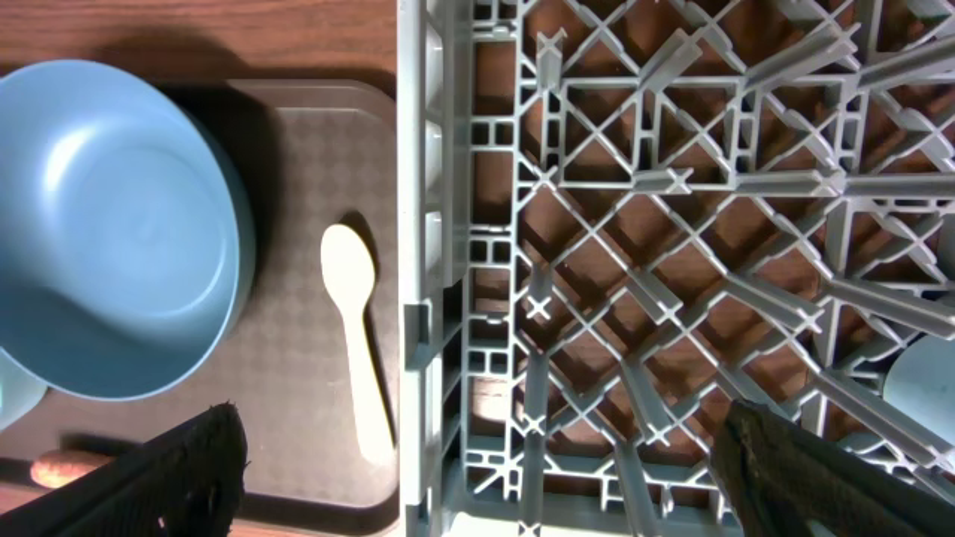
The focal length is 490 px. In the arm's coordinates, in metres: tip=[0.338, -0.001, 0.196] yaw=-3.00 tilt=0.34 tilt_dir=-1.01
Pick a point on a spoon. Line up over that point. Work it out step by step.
Spoon: pixel (346, 258)
Going straight down, the gripper lands at: (521, 286)
Offset right in the picture ~ -0.108 m
Offset up in the picture ~ 0.014 m
Picture right, in the arm's axes = (cos(yaw), sin(yaw)) = (cos(-3.00), sin(-3.00)) = (-0.990, -0.141)
Picture up, in the arm's axes = (-sin(yaw), cos(yaw)) = (0.141, -0.990)
Move = offset right * picture right + offset up * picture up = -0.108 * (-0.990, -0.141) + 0.014 * (0.141, -0.990) = (0.109, 0.001) m
New position = tip + move = (0.338, -0.001) + (0.109, 0.001) = (0.447, 0.000) m
Length of the move = sqrt(0.109**2 + 0.001**2) = 0.109 m
Lined up to begin with (within 0.02 m)? 0.109 >= 0.02, so no
